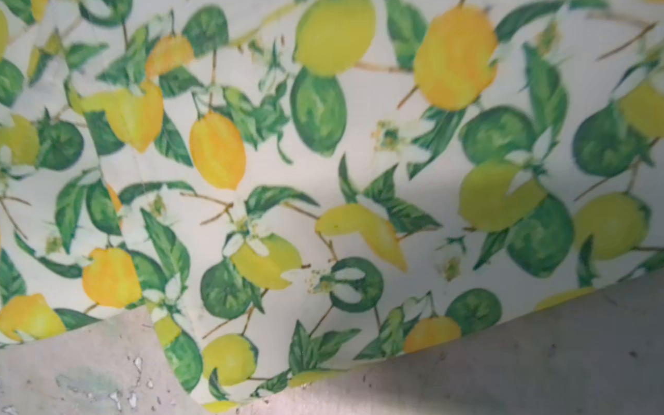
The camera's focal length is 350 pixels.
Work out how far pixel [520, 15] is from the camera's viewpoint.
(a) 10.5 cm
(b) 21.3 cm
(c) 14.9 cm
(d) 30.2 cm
a

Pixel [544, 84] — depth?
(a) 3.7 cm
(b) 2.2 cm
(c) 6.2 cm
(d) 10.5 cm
d

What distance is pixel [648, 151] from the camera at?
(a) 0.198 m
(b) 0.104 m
b

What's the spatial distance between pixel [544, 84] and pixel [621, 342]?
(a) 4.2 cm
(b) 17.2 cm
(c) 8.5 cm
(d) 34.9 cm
c

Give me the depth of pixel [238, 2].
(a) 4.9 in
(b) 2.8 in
a

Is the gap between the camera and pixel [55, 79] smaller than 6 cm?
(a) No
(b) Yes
a

